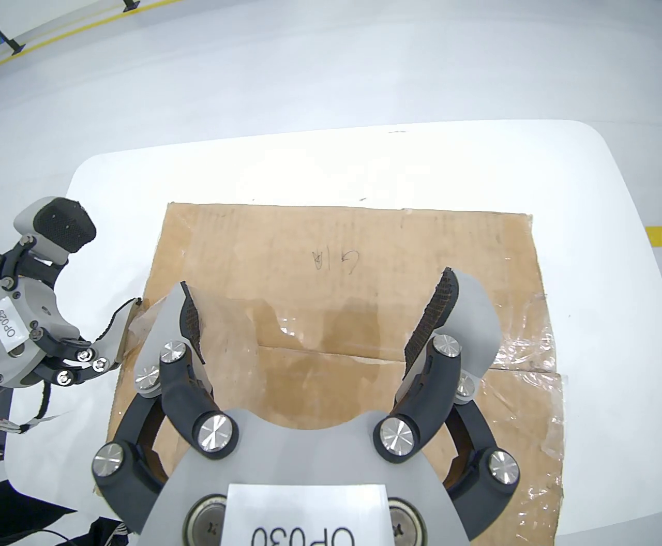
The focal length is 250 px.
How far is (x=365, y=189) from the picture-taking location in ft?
1.30

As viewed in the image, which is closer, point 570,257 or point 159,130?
point 570,257

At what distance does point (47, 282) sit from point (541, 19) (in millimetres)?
2694

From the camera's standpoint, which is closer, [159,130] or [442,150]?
[442,150]

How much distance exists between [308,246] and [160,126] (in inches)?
66.44

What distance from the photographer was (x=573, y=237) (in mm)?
338

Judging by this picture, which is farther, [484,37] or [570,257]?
[484,37]

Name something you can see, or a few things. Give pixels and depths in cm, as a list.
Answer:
- tape (310, 320): 19.1 cm
- box (362, 242): 20.1 cm

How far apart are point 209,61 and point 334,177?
69.77 inches

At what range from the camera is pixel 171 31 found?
170.3 centimetres

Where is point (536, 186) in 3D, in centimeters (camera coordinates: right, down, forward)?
(35.4, -12.5, 37.1)

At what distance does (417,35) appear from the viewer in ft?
4.64

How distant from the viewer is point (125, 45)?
5.664ft

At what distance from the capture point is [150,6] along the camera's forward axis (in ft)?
6.13

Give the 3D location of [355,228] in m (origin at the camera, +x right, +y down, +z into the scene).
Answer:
(0.030, -0.029, 0.205)

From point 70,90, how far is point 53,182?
856 mm

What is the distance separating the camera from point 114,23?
186.6 centimetres

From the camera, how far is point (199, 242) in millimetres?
215
